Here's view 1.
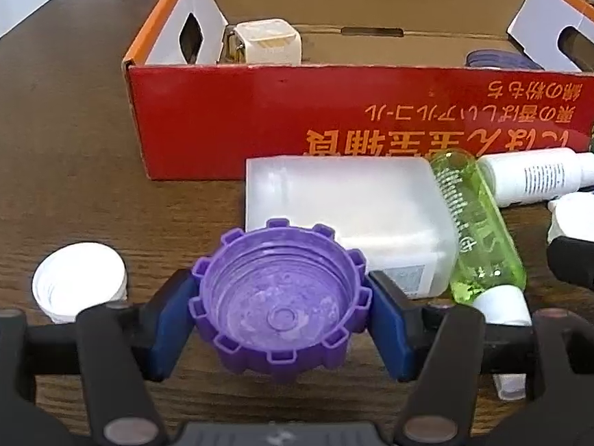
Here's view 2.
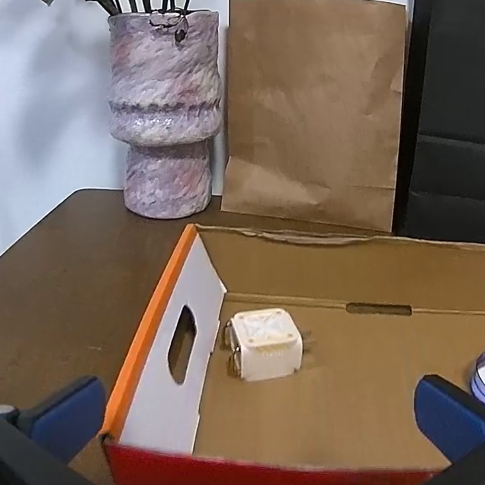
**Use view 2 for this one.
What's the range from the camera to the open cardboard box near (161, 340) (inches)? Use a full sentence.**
The camera sees the open cardboard box near (161, 340) at a depth of 10.9 in.

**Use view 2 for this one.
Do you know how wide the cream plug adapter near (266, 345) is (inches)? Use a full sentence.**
The cream plug adapter near (266, 345) has a width of 1.8 in.

